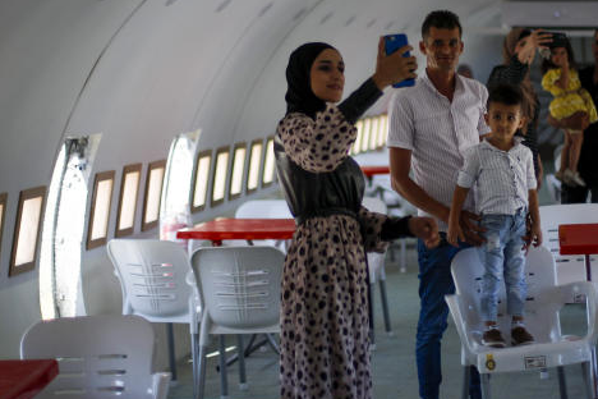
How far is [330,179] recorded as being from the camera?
5.58m

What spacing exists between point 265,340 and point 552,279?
156 inches

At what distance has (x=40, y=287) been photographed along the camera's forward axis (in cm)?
1036

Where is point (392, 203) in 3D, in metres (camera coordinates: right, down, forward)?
(1.30, 0.06, 18.27)

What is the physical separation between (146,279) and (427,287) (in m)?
3.15

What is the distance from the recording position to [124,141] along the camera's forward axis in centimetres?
1195

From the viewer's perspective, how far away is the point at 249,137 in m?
16.6

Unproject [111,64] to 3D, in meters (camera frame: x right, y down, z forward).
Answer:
(-1.51, -1.09, 10.78)

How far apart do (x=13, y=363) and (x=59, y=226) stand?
5.31 m

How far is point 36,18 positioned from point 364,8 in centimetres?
1064

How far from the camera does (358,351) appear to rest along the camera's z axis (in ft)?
18.5

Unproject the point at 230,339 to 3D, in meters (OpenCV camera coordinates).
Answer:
(-0.63, 1.30, 12.39)

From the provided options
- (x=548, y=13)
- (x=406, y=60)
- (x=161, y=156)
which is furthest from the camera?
(x=548, y=13)

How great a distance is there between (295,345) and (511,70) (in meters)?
3.05

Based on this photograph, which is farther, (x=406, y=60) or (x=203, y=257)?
(x=203, y=257)

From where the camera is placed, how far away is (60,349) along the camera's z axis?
5.83 metres

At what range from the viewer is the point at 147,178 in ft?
41.9

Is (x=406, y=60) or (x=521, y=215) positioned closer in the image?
(x=406, y=60)

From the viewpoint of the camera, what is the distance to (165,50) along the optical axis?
469 inches

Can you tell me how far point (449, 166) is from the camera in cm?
718

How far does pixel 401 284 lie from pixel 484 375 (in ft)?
27.4

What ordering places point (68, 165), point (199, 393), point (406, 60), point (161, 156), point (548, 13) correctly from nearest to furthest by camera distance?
point (406, 60)
point (199, 393)
point (68, 165)
point (161, 156)
point (548, 13)

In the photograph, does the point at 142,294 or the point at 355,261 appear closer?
the point at 355,261
